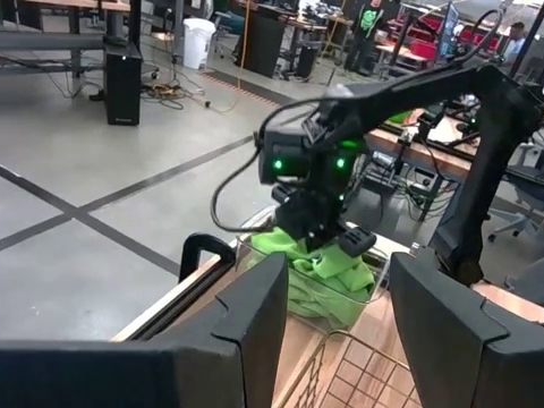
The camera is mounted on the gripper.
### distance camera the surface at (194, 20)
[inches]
roughly 198.1 in

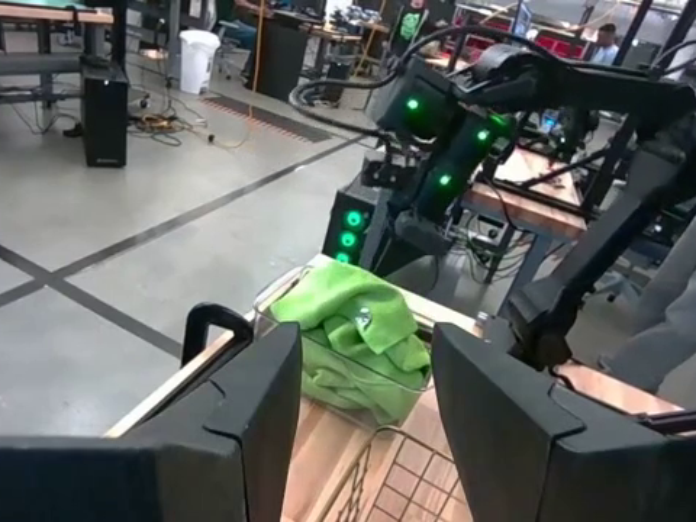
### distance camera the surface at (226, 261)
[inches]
roughly 96.3 in

